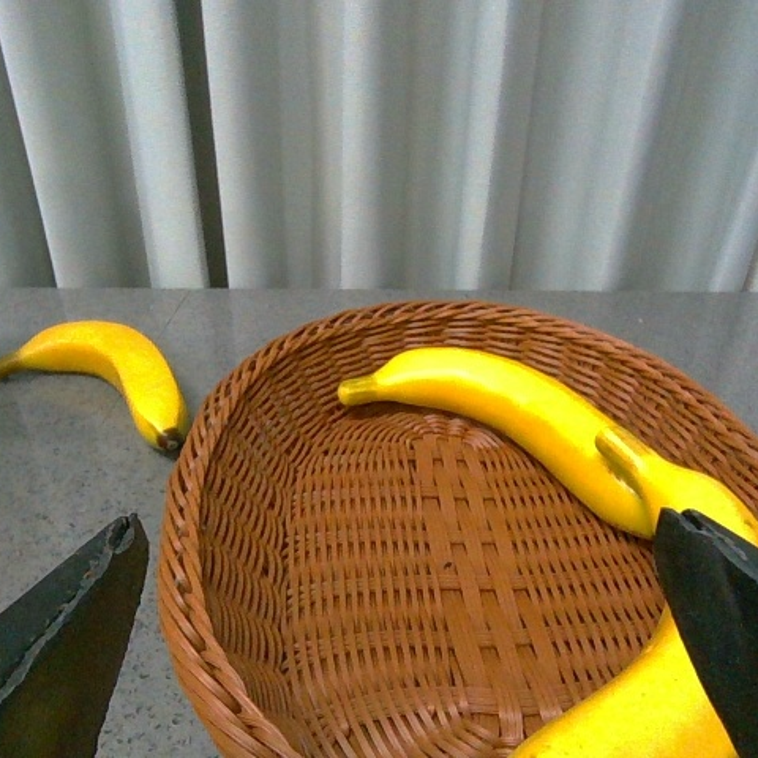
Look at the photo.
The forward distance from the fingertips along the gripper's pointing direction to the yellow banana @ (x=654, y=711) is 3.3cm.
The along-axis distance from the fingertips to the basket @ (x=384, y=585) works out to 12.0cm.
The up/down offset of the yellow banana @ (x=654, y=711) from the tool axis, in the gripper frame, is 10.1cm down.
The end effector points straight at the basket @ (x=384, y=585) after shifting 1.5cm right and 14.5cm down.
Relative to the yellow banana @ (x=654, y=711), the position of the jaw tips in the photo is higher.
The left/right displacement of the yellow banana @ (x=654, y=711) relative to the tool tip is 8.5cm right.
